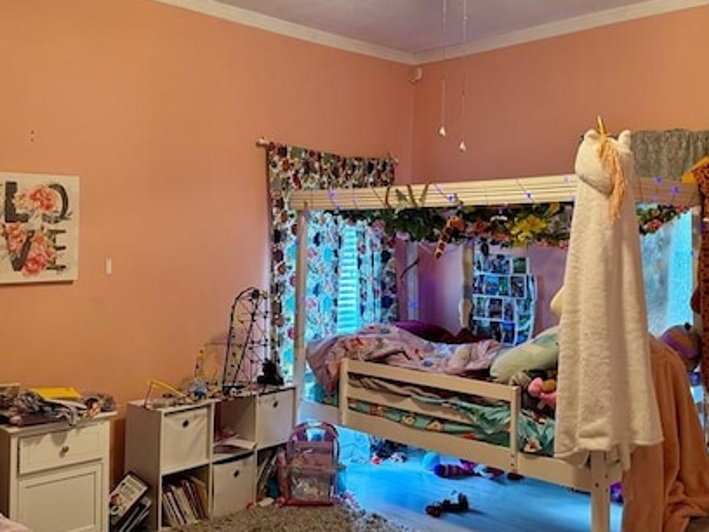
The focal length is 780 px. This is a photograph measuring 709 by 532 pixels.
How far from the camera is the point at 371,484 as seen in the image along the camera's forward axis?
14.9ft

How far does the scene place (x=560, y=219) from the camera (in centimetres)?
358

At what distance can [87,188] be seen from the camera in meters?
3.80

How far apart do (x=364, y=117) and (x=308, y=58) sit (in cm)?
59

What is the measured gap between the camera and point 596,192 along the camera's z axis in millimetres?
2918

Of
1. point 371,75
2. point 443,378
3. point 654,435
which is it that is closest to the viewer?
point 654,435

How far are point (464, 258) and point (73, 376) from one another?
2.50 m

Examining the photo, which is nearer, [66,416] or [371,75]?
[66,416]

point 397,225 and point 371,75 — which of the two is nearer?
point 397,225

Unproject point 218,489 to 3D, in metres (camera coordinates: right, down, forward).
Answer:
(-0.67, 1.10, 3.99)

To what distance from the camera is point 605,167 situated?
114 inches

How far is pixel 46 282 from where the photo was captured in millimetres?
3698

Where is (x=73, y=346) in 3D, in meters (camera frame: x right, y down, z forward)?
(-1.33, 0.38, 3.81)

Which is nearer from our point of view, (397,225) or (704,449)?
(704,449)

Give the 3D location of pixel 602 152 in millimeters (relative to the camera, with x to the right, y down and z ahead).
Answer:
(937, -430, 2898)

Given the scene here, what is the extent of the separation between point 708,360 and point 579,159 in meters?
1.28

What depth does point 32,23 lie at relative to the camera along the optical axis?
3.60 metres

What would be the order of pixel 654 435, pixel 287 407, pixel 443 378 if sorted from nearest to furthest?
pixel 654 435 < pixel 443 378 < pixel 287 407

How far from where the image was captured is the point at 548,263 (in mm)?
4700

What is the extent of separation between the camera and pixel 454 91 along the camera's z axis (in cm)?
517

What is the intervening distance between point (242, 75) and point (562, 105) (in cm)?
188

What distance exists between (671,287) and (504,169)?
1331mm

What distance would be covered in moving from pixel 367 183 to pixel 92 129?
6.11ft
